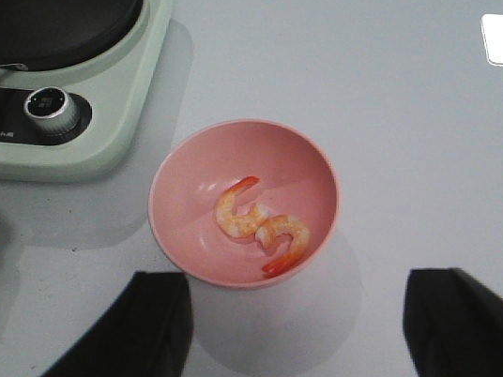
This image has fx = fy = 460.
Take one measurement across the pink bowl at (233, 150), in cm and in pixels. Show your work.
Real span ≈ 13.3 cm
Opposite edges: (148, 203), (338, 203)
Apparent span = 338 - 148 = 190 px
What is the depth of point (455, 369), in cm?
8.3
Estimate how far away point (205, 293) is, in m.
0.355
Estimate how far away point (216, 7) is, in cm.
51.6
